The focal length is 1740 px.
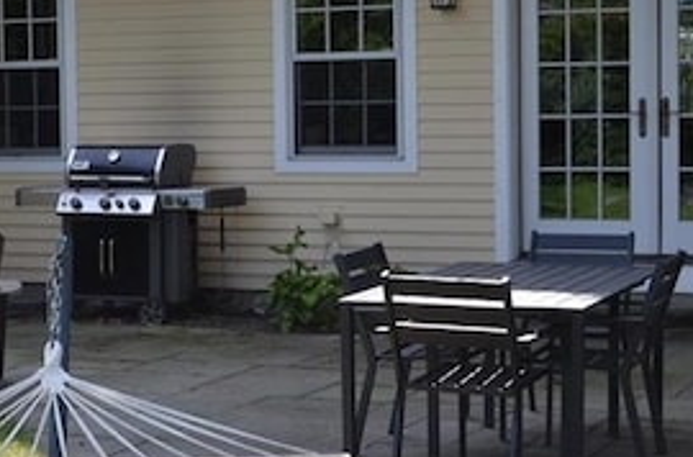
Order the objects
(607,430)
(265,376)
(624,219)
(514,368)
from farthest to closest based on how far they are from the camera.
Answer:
(624,219), (265,376), (607,430), (514,368)

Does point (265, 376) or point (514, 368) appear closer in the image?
point (514, 368)

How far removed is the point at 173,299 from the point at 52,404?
7744 millimetres

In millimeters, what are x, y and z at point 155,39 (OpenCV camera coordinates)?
(-1346, -1328, 12176)

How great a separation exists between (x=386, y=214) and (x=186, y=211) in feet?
4.42

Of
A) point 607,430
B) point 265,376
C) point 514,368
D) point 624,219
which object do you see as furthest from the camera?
point 624,219

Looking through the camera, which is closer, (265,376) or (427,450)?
(427,450)

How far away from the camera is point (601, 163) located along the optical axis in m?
11.2

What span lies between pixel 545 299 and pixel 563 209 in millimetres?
5012

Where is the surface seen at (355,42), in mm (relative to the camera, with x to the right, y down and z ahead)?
(60, -1254, 11720)

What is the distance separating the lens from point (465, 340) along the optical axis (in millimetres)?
6248

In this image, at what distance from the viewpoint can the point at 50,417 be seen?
393cm

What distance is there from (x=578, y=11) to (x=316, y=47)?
1.81 m

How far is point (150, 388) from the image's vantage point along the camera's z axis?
355 inches

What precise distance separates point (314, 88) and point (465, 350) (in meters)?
5.55

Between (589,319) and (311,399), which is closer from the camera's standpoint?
(589,319)

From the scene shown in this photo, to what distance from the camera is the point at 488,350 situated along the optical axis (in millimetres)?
6356

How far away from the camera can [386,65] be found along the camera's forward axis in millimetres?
11657

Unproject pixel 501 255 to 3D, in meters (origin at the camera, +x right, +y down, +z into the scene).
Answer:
(0.99, 0.17, 11.26)

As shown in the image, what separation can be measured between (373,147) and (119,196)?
5.72 ft

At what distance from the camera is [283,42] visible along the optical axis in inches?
466

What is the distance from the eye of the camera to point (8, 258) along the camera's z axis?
12.6 meters

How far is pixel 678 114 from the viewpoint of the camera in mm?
10949
